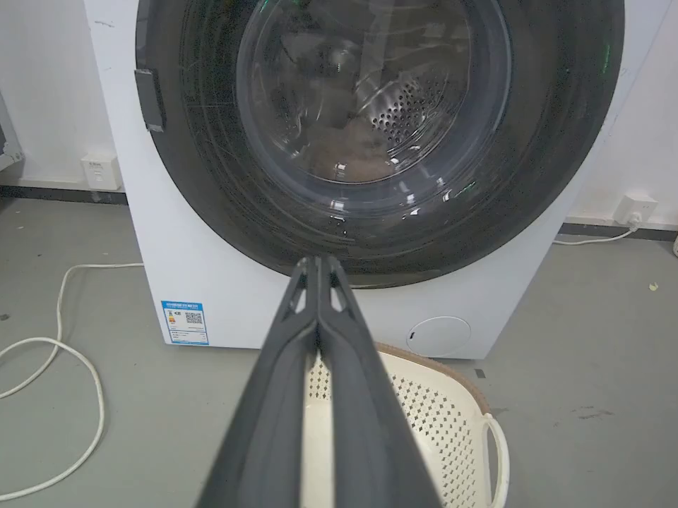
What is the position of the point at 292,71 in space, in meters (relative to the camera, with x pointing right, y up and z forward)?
(-0.055, 0.218, 0.403)

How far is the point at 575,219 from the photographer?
1143 millimetres

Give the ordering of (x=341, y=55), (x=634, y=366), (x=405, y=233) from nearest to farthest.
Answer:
(x=341, y=55) < (x=405, y=233) < (x=634, y=366)

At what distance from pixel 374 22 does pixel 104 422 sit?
2.286 ft

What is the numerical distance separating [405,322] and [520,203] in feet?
0.941

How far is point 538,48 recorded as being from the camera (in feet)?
1.130

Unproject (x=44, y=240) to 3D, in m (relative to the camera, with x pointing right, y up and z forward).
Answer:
(-0.808, 0.035, 0.891)

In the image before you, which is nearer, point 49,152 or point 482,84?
point 482,84

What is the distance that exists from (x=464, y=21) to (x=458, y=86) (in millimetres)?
71

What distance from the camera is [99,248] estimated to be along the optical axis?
2.911 feet

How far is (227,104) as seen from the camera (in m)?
0.390

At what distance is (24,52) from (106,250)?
0.560 m

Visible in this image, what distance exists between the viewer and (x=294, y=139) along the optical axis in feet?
1.484

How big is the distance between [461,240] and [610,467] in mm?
487

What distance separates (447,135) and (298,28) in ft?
0.746

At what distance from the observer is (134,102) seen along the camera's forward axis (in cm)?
37.7

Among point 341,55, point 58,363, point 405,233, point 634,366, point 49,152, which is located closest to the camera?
point 341,55

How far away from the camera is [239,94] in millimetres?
395

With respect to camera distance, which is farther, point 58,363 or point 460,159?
point 58,363

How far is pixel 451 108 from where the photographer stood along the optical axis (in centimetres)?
43.9

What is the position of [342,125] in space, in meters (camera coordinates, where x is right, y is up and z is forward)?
(0.004, 0.169, 0.453)

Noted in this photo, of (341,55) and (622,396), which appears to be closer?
(341,55)

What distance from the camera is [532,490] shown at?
0.536 metres
